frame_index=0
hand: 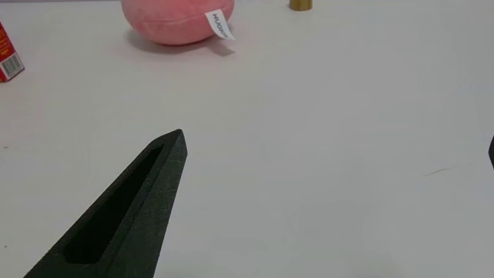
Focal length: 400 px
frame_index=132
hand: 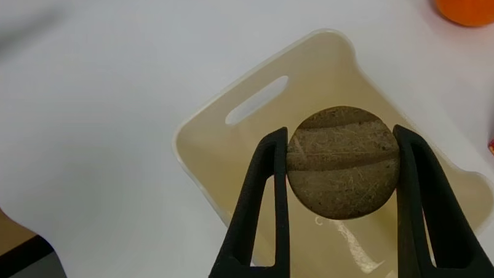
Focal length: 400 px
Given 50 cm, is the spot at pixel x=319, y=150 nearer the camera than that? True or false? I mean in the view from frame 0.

True.

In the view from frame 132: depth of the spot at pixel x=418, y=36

~33 cm.

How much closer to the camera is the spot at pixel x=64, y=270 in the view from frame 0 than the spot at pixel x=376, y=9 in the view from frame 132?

27 cm.

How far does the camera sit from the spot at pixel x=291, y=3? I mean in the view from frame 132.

~35 cm.

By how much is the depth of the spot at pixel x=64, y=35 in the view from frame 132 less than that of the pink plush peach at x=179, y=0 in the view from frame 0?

6 cm.

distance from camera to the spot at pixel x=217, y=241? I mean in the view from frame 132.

~28 cm.

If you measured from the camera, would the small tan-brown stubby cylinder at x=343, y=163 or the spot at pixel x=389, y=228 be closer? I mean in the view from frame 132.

The small tan-brown stubby cylinder at x=343, y=163.

